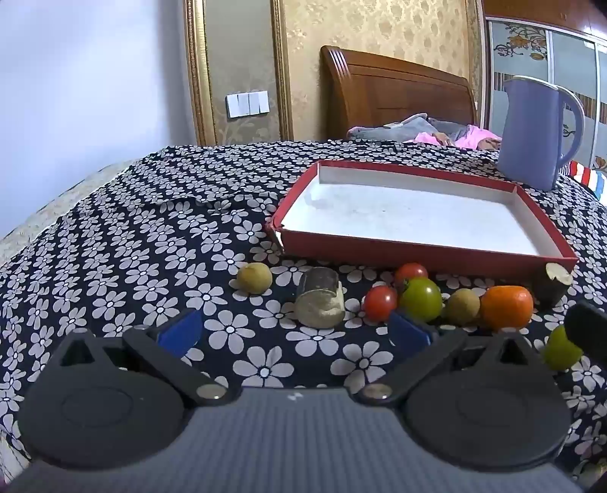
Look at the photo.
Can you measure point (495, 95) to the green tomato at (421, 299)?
368.3 centimeters.
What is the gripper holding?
Nothing
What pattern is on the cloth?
White flowers on a dark background
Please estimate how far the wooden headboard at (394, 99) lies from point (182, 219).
141.9 centimeters.
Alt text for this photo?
A robot gripper faces assorted produce, a shallow open box and a pitcher on a patterned cloth in a bedroom.
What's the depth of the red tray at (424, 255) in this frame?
21.8 centimeters.
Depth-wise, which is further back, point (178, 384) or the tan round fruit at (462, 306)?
The tan round fruit at (462, 306).
